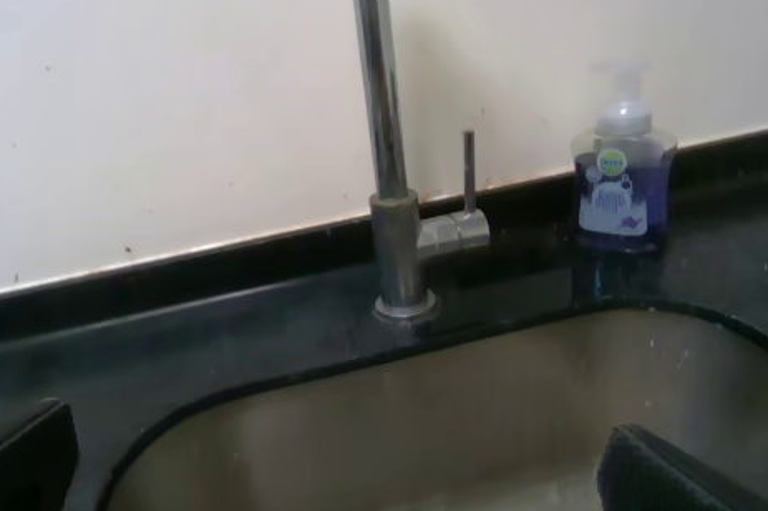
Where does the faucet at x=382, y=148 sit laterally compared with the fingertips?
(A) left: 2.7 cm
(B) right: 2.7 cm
B
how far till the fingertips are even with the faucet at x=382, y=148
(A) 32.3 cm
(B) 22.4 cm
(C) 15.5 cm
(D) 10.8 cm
A
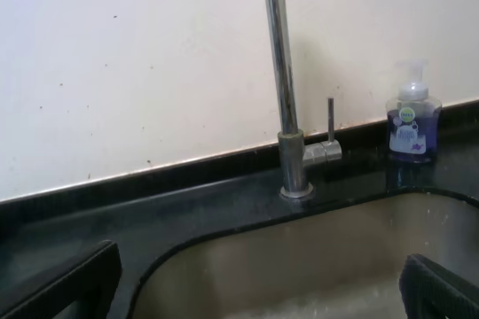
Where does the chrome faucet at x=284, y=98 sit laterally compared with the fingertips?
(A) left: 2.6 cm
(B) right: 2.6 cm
B
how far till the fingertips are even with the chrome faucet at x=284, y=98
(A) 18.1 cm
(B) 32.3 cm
B
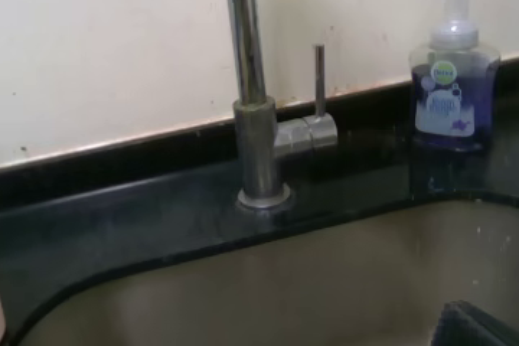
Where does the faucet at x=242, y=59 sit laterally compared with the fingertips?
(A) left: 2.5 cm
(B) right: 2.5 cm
B
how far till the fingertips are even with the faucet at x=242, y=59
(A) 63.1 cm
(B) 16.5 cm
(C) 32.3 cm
C
